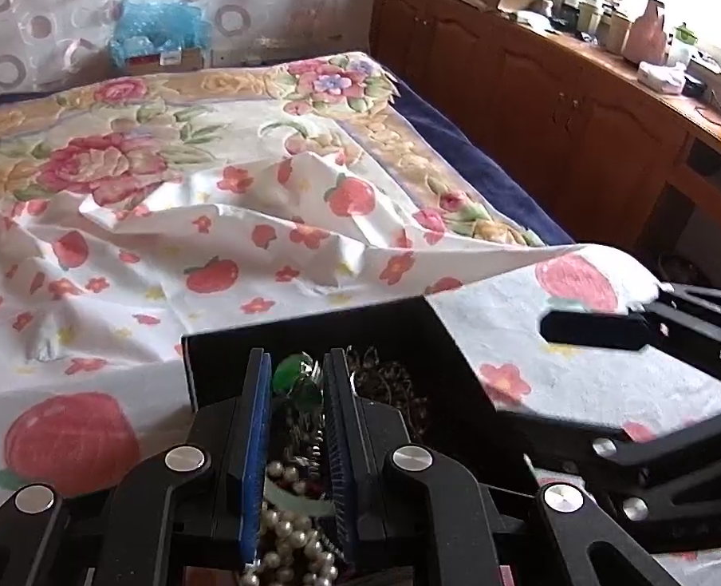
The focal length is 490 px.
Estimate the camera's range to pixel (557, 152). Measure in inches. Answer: The depth is 56.0 in.
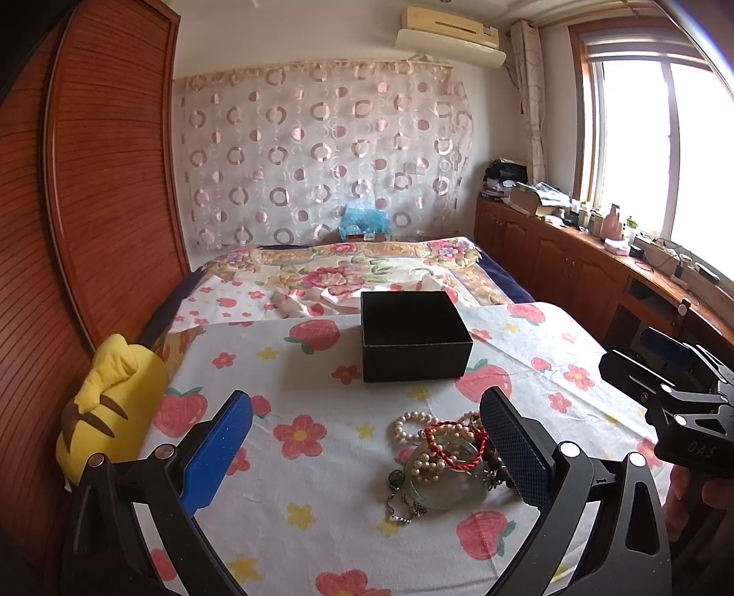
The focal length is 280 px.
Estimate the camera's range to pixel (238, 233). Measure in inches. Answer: The depth is 78.7 in.
